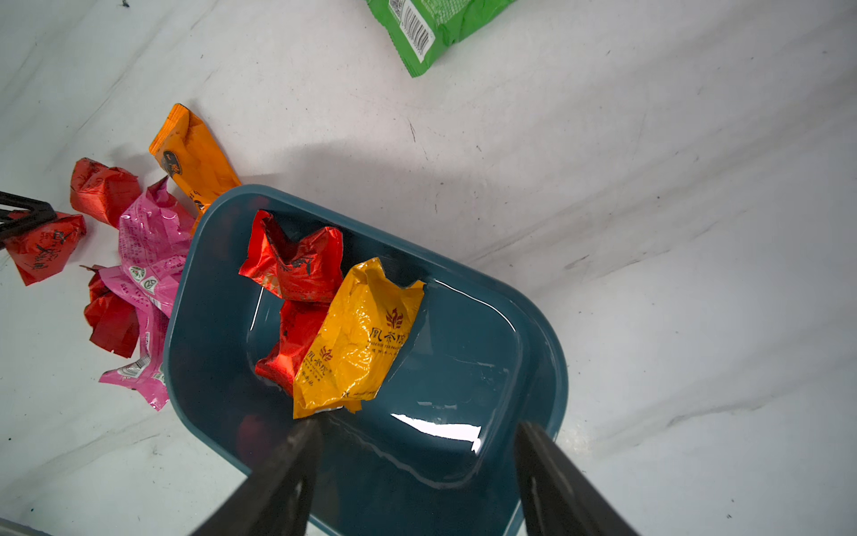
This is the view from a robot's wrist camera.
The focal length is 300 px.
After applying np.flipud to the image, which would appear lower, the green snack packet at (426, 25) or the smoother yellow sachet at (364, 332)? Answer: the green snack packet
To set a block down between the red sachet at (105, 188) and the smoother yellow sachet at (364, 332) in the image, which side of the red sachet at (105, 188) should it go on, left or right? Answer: right
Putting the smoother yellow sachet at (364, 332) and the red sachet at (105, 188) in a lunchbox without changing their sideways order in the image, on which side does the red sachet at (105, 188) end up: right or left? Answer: left
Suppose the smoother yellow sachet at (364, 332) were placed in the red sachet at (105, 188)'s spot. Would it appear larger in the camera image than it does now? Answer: no
